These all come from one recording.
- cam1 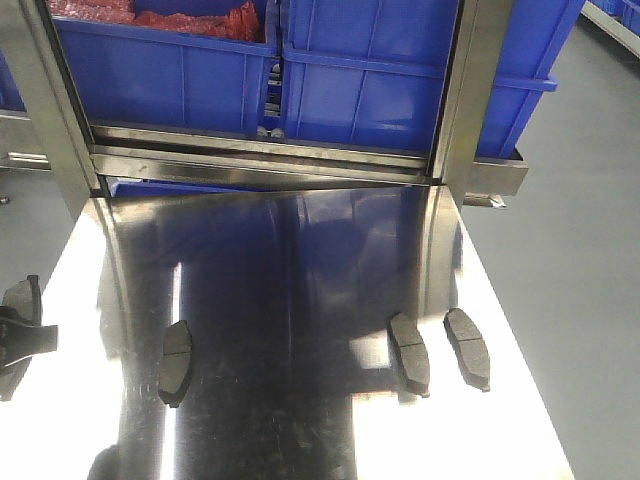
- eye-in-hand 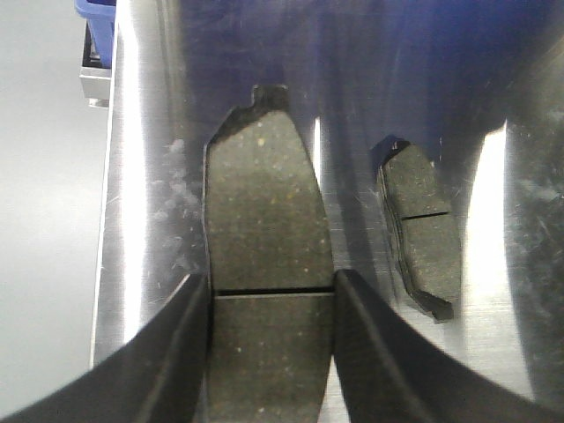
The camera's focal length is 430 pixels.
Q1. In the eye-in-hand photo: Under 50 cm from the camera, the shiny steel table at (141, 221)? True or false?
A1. True.

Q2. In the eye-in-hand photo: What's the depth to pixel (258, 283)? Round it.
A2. About 11 cm.

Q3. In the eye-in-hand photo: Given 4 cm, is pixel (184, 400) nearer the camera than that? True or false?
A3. False.

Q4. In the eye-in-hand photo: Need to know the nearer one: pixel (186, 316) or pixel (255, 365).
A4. Pixel (186, 316).

